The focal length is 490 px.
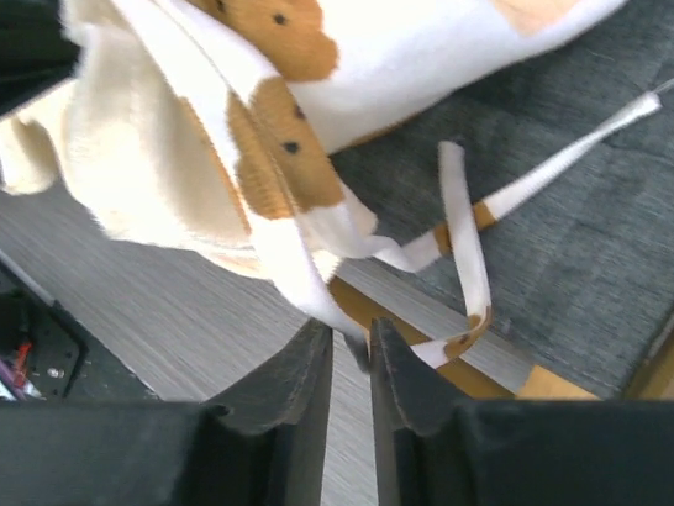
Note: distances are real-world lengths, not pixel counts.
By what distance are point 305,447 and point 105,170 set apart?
7.3 cm

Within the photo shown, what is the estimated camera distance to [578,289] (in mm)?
186

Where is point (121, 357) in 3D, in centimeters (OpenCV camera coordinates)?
(-18.8, 9.1, 42.7)

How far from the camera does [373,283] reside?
314mm

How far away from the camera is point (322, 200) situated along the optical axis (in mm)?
115

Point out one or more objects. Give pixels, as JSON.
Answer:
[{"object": "tie strips", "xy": [462, 231]}]

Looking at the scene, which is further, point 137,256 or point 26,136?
point 137,256

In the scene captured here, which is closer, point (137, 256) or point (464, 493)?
point (464, 493)

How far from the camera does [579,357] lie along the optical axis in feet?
0.596

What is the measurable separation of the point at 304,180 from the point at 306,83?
0.024 meters

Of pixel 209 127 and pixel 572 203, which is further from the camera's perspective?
pixel 572 203

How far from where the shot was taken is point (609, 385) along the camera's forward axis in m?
0.176

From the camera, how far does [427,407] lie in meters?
0.076

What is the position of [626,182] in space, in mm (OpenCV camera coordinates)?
(112, -28, 182)

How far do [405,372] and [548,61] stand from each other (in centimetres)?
17.4

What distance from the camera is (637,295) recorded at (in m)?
0.174

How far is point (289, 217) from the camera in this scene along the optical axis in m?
0.105

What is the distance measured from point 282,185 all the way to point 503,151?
144 millimetres
